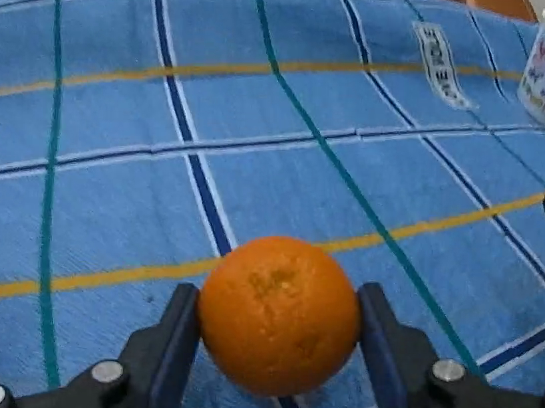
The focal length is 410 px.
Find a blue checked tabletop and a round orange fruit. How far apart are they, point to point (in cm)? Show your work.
Blue checked tabletop: pixel (130, 149), depth ≈ 21.2 cm
Round orange fruit: pixel (278, 314), depth ≈ 9.7 cm
Offset in the image plane ≈ 9.7 cm
Depth offset = 21.2 - 9.7 = 11.5 cm
Straight-line distance = sqrt(offset in the image plane^2 + depth offset^2) = sqrt(9.7^2 + 11.5^2) = 15.0 cm
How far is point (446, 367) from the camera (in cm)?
7.6
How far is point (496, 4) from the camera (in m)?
1.072
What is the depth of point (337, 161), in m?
0.229
